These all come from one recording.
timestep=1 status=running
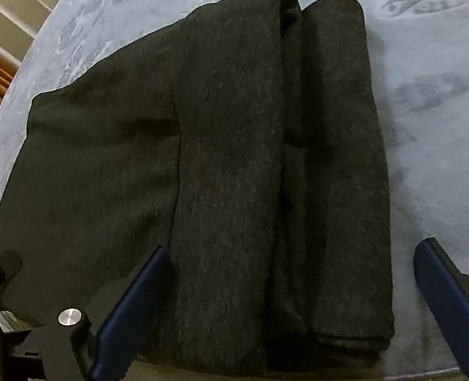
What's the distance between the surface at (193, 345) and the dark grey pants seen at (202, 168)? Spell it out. Six centimetres
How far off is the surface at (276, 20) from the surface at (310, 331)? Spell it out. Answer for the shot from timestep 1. Twelve centimetres
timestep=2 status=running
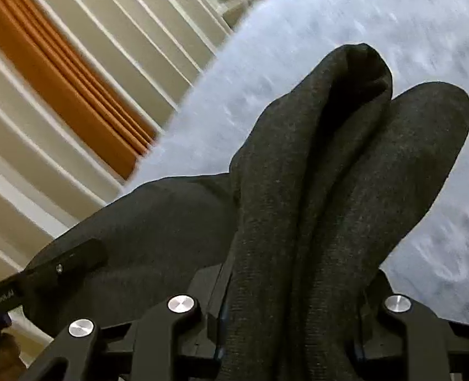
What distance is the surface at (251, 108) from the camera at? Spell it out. Sixty-two centimetres
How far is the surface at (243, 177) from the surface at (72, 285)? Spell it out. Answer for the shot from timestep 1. Eleven centimetres
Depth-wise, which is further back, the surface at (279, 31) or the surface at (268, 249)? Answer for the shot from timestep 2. The surface at (279, 31)
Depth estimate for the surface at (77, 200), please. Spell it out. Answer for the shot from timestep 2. One hundred twenty-four centimetres
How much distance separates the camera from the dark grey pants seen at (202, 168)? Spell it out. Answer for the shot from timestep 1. Thirteen centimetres
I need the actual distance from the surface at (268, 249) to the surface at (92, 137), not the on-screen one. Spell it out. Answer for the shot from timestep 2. One hundred forty-eight centimetres
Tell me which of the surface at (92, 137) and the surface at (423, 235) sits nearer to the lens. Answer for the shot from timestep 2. The surface at (423, 235)
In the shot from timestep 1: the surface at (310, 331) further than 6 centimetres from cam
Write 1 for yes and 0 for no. 1
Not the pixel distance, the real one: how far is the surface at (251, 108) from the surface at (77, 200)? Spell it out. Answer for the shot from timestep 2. Ninety-two centimetres
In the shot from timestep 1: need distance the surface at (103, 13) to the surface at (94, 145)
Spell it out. Thirty-one centimetres
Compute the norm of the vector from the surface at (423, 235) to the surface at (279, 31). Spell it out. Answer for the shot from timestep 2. Seventy-eight centimetres
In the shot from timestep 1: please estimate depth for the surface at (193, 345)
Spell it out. Ten centimetres
